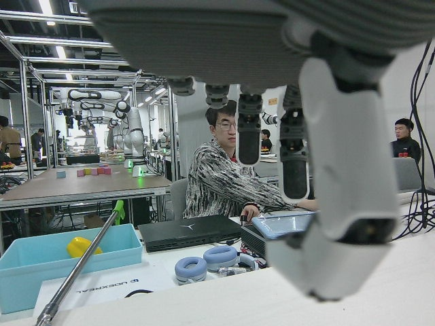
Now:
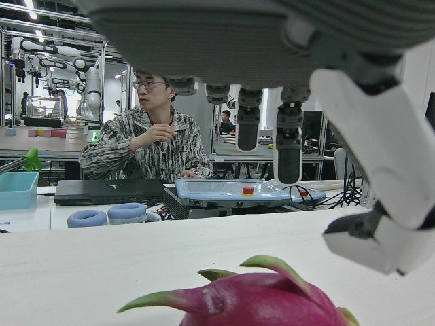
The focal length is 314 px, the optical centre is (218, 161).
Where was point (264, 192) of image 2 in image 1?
hidden
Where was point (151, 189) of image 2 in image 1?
[224, 226]
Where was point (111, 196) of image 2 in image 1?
[193, 238]
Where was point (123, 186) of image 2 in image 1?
[197, 225]
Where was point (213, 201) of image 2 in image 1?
hidden
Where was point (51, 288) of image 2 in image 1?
out of view
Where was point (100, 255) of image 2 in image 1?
[243, 309]
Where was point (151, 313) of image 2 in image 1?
out of view
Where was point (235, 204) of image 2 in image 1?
hidden
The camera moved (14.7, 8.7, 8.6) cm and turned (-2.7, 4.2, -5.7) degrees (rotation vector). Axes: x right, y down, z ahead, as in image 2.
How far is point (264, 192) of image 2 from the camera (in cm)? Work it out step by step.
In image 1: hidden, so can't triangulate
Depth ≈ 84.0 cm
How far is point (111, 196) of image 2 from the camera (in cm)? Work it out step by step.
In image 1: (193, 238)
Lens distortion: small
Corrected for the turn = (193, 238) rotated by (2.7, -4.2, 5.7) degrees = (163, 219)
Shift in x = 163 - 111 = 52 px
Pixels from centre = 163 - 218 = -55 px
Depth = (focal length · move right - pixels from centre · move ahead) / shift = (314 · 14.7 - (-55) · 8.6) / 52 = (4615.8 - (-473)) / 52 = 5088.8 / 52 = 97.9 cm
